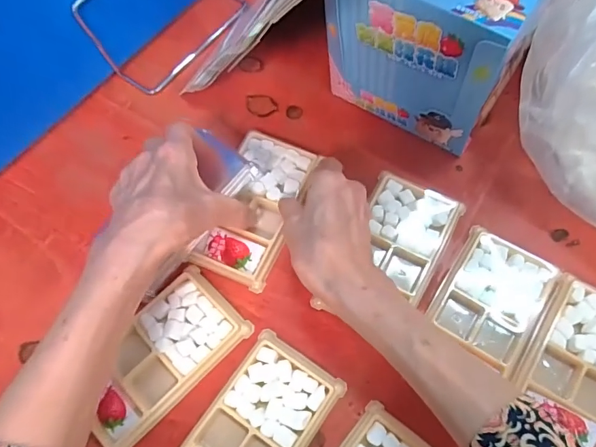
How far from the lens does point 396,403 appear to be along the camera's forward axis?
0.300 m

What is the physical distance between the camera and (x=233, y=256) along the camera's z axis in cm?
35.7

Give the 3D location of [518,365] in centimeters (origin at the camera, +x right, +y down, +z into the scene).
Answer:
(17.0, 10.9, 28.7)

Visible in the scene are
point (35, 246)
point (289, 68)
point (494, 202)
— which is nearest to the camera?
point (494, 202)

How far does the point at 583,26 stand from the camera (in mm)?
276

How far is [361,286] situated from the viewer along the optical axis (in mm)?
251

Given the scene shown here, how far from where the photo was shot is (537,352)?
289mm

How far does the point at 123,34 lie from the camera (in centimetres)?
44.7

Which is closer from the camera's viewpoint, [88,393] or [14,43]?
[88,393]

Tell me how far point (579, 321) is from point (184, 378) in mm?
310

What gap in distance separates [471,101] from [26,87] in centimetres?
40.8

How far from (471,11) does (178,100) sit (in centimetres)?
29.1

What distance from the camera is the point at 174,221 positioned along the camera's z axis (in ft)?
0.909

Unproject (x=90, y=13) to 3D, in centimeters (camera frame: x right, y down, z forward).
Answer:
(-18.0, -18.4, 41.6)

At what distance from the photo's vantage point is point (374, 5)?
30.5cm

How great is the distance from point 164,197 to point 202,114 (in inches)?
6.78

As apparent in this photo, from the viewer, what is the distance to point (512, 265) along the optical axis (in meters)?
0.318

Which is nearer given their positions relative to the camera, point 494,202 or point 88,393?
point 88,393

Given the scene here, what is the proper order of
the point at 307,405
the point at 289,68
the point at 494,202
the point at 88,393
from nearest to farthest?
the point at 88,393 < the point at 307,405 < the point at 494,202 < the point at 289,68

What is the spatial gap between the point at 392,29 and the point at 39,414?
1.066 feet

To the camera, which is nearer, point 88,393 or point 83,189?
point 88,393

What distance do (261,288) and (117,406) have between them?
139mm

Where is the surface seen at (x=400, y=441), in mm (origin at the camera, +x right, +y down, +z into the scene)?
(76, 160, 280)
